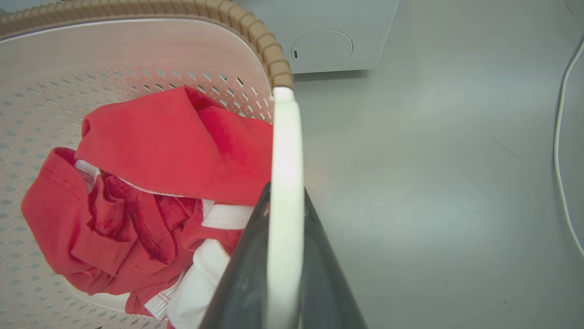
Please report the distance between the lens and pixel [540, 140]. Round it. Tell me briefly.

The camera is 33 centimetres from pixel [540, 140].

Could you estimate how far pixel [543, 216] is from the camera? Round it. Tell me briefly.

Roughly 31 centimetres from the viewpoint.

Can you measure pixel [543, 216] to pixel [540, 140]? Round it. Tell me briefly.

My estimate is 12 centimetres.

